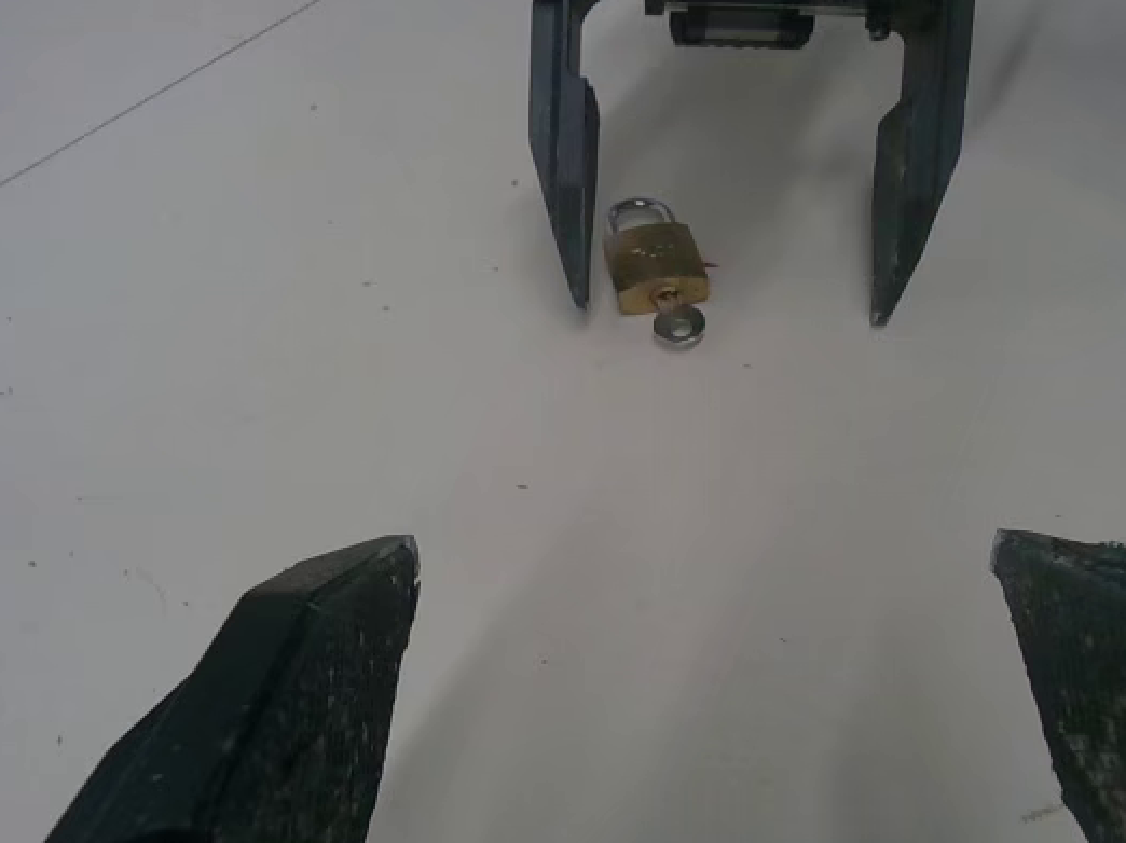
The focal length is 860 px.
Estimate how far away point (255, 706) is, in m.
0.063
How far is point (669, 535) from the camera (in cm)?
17.4
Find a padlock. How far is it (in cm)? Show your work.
Pixel: (654, 264)
Edges: (607, 262), (696, 244)
Size in the image = √((696 - 607)² + (262 - 244)²) = 91 px
Actual size ≈ 2.3 cm
Distance = focal length · actual size / size in the image = 860 · 2.3 / 91 = 21.7 cm
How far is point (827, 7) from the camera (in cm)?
19.5
